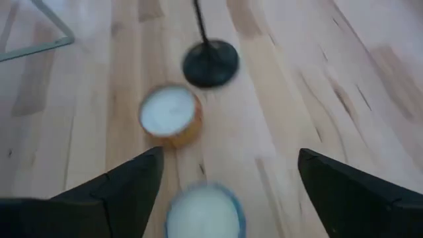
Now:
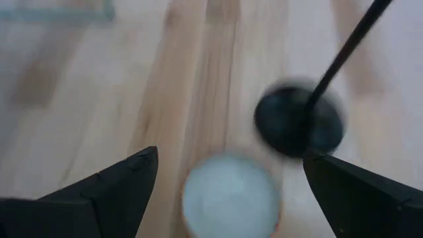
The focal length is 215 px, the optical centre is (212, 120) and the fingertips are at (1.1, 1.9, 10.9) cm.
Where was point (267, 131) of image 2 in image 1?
[191, 76]
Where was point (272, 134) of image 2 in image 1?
[195, 76]
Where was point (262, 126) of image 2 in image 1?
[188, 75]
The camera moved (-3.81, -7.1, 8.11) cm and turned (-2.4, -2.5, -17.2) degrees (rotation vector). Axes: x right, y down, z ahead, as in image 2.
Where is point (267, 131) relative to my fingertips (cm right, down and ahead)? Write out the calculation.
Match in image 1: (191, 76)
Lens distortion: small
Without the rotation = (191, 76) rotated by (2.4, 2.5, 17.2) degrees = (216, 64)
Shift in y = 64 - 131 = -67 px
Pixels from centre = 64 - 120 = -56 px
Depth = (focal length × move down - pixels from centre × move ahead) / shift = (215 × (-7.1) - (-56) × 8.11) / (-67) = (-1526.5 - (-454.16)) / (-67) = -1072.34 / (-67) = 16.0 cm
Right of the camera = (x - centre x) × depth / focal length = (267 - 212) × 16.0 / 215 = 4.1 cm
Down from the camera = (y - centre y) × depth / focal length = (131 - 120) × 16.0 / 215 = 0.8 cm
From the fingertips = (right, down, depth) - fingertips = (4.1, 0.8, 16.0) - (1.1, 1.9, 10.9) = (3.0, -1.1, 5.1) cm
Would closing now pinch that exact spot? no
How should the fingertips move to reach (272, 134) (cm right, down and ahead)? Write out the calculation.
Match in image 1: (195, 76)
Lens distortion: small
Without the rotation = (195, 76) rotated by (2.4, 2.5, 17.2) degrees = (219, 65)
Shift in y = 65 - 134 = -69 px
Pixels from centre = 65 - 120 = -55 px
Depth = (focal length × move down - pixels from centre × move ahead) / shift = (215 × (-7.1) - (-55) × 8.11) / (-69) = (-1526.5 - (-446.05)) / (-69) = -1080.45 / (-69) = 15.7 cm
Right of the camera = (x - centre x) × depth / focal length = (272 - 212) × 15.7 / 215 = 4.4 cm
Down from the camera = (y - centre y) × depth / focal length = (134 - 120) × 15.7 / 215 = 1.0 cm
From the fingertips = (right, down, depth) - fingertips = (4.4, 1.0, 15.7) - (1.1, 1.9, 10.9) = (3.3, -0.9, 4.8) cm
Would closing now pinch that exact spot? no
